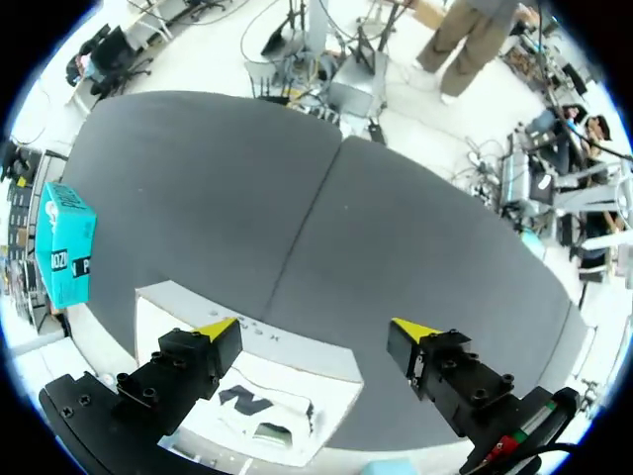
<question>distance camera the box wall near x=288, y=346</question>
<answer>Its depth is about 28.4 cm.</answer>
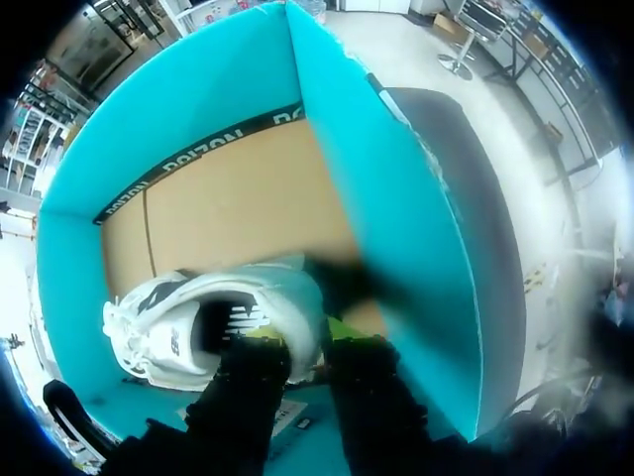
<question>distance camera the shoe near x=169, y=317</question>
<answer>Its depth is about 10.7 cm.</answer>
